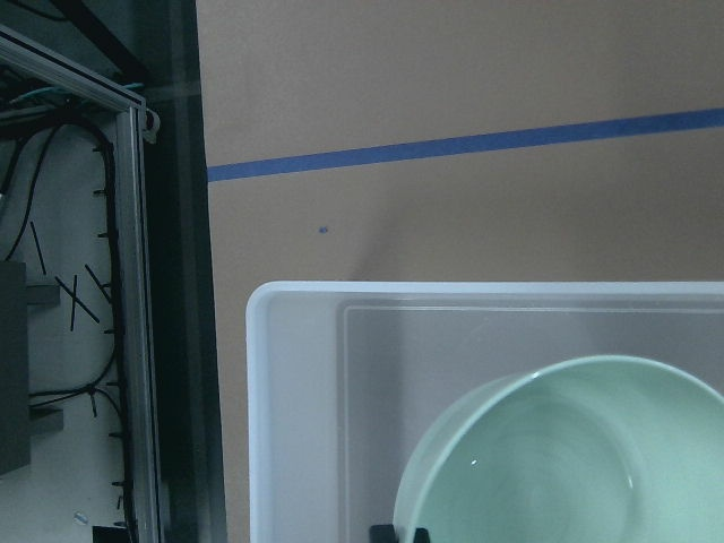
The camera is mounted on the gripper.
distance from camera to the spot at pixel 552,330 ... 12 in.
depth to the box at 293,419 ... 13 in.
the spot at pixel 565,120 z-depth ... 12 in.
